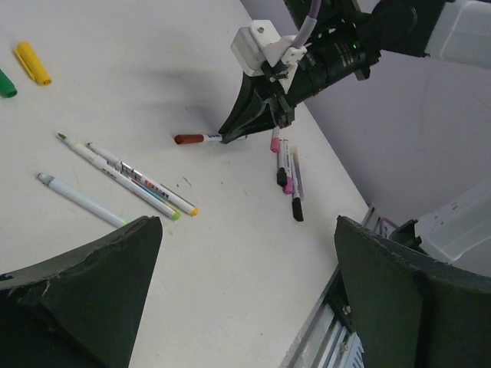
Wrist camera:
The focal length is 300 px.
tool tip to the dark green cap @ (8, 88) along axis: 14 centimetres
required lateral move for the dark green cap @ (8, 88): left
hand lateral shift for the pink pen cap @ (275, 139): 5 centimetres right
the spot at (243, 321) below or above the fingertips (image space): below
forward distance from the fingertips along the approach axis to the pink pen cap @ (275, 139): 33 centimetres
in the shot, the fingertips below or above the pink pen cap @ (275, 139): below
